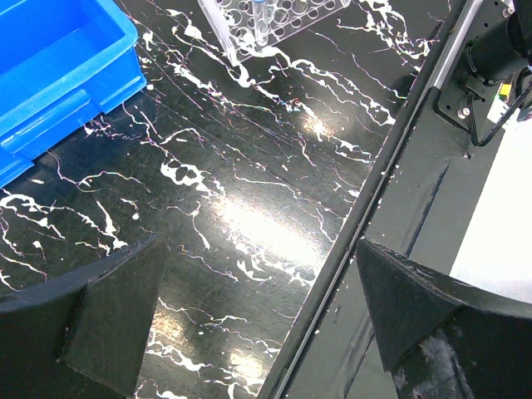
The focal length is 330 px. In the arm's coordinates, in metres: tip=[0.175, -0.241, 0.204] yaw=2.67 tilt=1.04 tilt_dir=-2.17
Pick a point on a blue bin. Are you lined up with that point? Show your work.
Blue bin: at (69, 62)
Spot straight below the gripper: (225, 249)
Offset right in the image ~ -0.162 m
Offset up in the image ~ 0.181 m
Image right, in the arm's axes = (cos(yaw), sin(yaw)) = (cos(2.67), sin(2.67)) = (-0.891, 0.454)
Image up, in the arm's axes = (-sin(yaw), cos(yaw)) = (-0.454, -0.891)
Move = offset right * image right + offset up * image up = -0.162 * (-0.891, 0.454) + 0.181 * (-0.454, -0.891) = (0.062, -0.235) m
New position = tip + move = (0.175, -0.241) + (0.062, -0.235) = (0.237, -0.476) m
Distance to move = sqrt(0.062**2 + (-0.235)**2) = 0.243 m
Lined up (within 0.02 m)? 0.243 >= 0.02, so no
